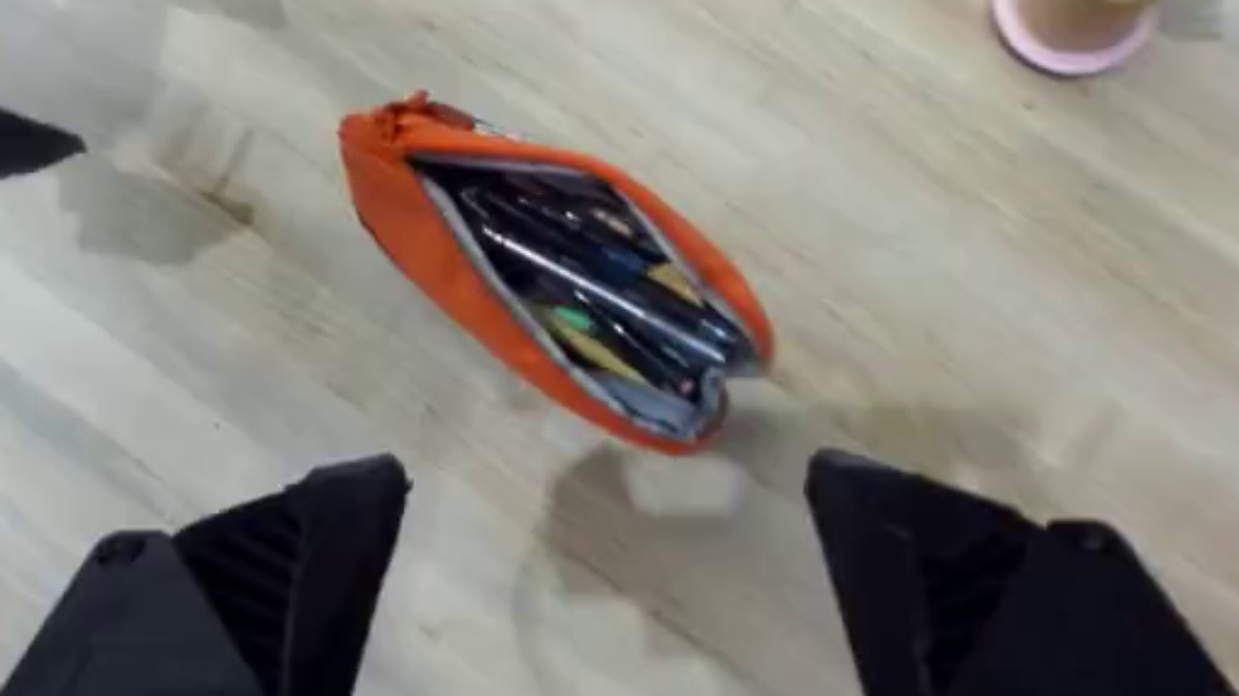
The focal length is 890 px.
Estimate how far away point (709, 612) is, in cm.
46.1
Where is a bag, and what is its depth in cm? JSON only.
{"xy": [565, 266], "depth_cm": 42.4}
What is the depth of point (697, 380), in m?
0.431
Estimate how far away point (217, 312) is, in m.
0.483
